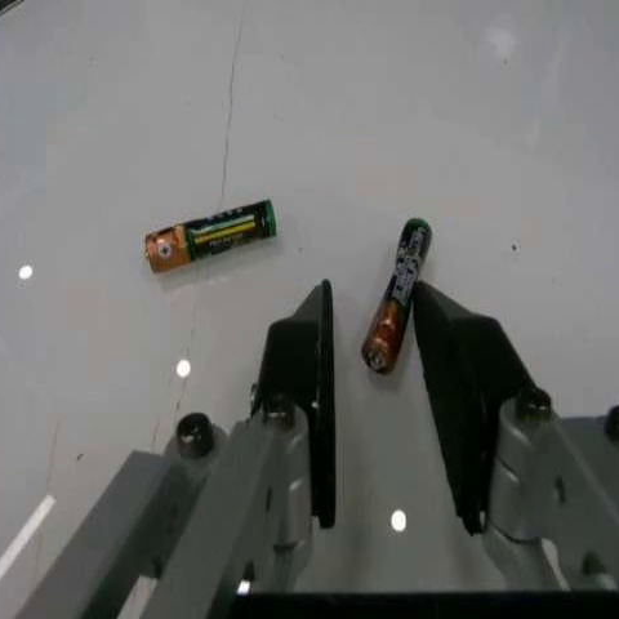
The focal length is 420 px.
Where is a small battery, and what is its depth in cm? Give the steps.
Pixel: (176, 245)
Edge pixels: (146, 255), (273, 214)
Apparent span = √((273 - 146)² + (255 - 214)²) = 133 px
True span ≈ 4.3 cm
Distance = focal length · true span / apparent span = 420 · 4.3 / 133 = 13.6 cm
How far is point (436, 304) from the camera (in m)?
0.121
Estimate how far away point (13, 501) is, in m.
0.110
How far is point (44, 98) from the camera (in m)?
0.187
